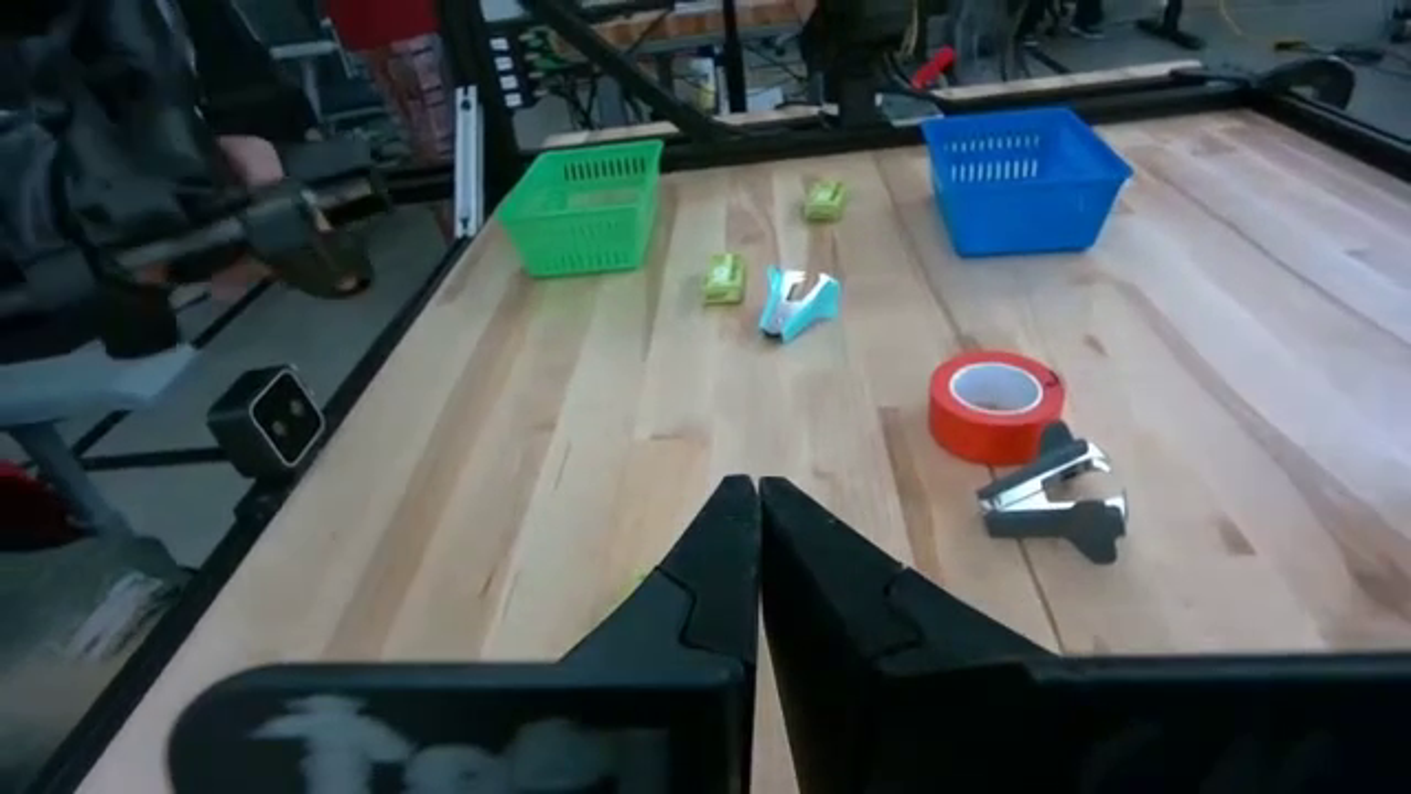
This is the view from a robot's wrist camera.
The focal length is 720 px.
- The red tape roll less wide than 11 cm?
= yes
